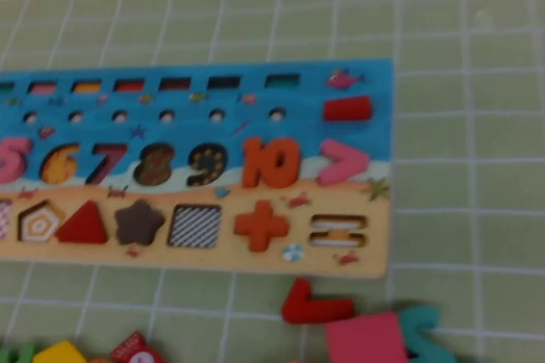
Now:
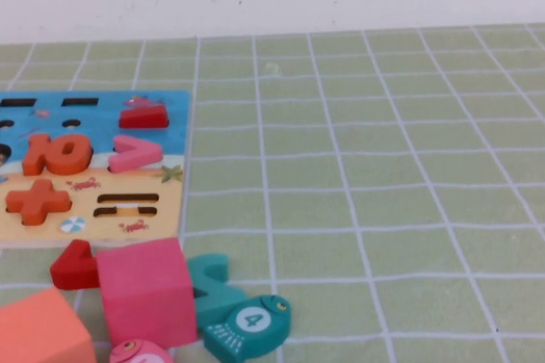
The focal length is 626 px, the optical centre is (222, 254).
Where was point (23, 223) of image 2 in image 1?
[250, 248]
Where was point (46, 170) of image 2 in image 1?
[262, 182]
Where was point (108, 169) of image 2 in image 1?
[317, 180]
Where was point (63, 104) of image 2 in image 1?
[267, 84]
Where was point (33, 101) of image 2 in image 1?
[238, 79]
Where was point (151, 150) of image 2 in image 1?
[358, 161]
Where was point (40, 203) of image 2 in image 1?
[263, 231]
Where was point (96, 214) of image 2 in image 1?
[311, 239]
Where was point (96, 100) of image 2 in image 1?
[297, 76]
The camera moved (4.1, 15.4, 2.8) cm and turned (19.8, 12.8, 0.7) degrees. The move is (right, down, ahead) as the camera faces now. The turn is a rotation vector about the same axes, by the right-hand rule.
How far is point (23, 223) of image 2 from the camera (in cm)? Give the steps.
Match in image 1: (250, 248)
Lens distortion: small
Without the rotation = (250, 248) rotated by (-19.8, -12.8, -0.7) degrees = (106, 476)
Shift in y = 476 − 223 = 253 px
Pixels from centre = 476 − 254 = 222 px
Depth = (focal length × move down − pixels from centre × move ahead) ÷ shift = (626 × 15.4 − 222 × 2.8) ÷ 253 = (9640.4 − 621.6) ÷ 253 = 9018.8 ÷ 253 = 35.6 cm
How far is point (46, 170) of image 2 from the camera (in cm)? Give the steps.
Match in image 1: (262, 182)
Lens distortion: small
Without the rotation = (262, 182) rotated by (-19.8, -12.8, -0.7) degrees = (120, 403)
Shift in y = 403 − 170 = 233 px
Pixels from centre = 403 − 254 = 149 px
Depth = (focal length × move down − pixels from centre × move ahead) ÷ shift = (626 × 15.4 − 149 × 2.8) ÷ 233 = (9640.4 − 417.2) ÷ 233 = 9223.2 ÷ 233 = 39.6 cm
